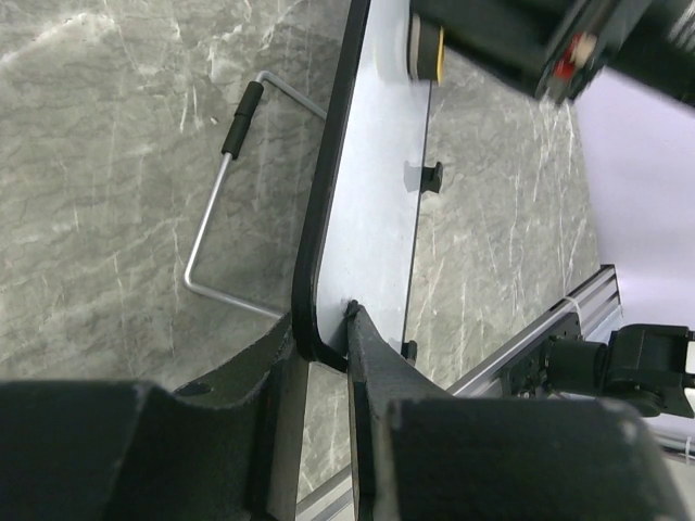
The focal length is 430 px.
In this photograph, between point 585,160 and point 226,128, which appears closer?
point 226,128

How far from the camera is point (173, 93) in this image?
0.793 ft

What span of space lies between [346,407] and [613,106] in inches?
24.28

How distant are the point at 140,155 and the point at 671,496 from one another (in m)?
0.251

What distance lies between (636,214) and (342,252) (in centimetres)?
69.0

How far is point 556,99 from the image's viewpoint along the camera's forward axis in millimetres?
233

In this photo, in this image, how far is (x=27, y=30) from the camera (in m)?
0.199

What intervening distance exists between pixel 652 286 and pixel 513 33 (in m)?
0.644

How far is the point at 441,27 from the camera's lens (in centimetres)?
21.9

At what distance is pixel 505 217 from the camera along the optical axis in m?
0.478

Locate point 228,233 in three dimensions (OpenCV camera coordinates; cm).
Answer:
(-7.2, -1.8, 26.0)

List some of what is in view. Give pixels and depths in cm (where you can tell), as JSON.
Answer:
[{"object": "whiteboard", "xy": [375, 195]}, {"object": "black grip", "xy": [242, 121], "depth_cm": 26.4}]

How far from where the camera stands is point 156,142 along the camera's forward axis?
23.4cm

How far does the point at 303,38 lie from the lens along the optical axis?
30.5 centimetres

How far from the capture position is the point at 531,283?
0.512 metres

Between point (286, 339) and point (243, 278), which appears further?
point (243, 278)

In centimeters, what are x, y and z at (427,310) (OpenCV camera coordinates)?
(7.3, 4.3, 38.0)

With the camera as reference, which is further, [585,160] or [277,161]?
[585,160]
